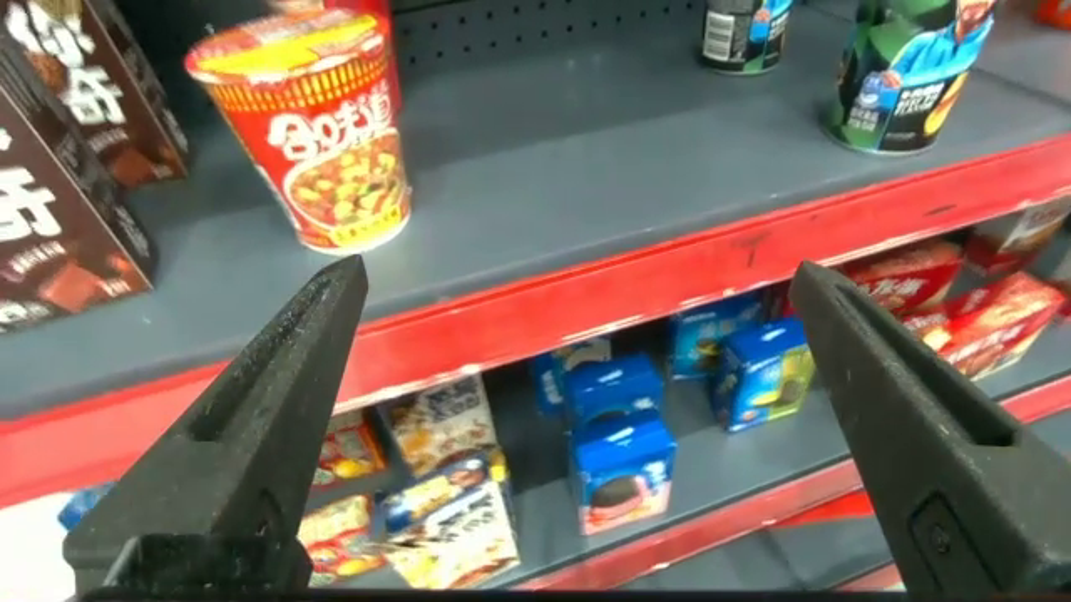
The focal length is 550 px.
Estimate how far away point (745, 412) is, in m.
0.637
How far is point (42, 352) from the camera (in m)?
0.265
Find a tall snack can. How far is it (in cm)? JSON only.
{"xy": [745, 24], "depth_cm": 41.9}
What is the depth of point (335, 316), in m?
0.106
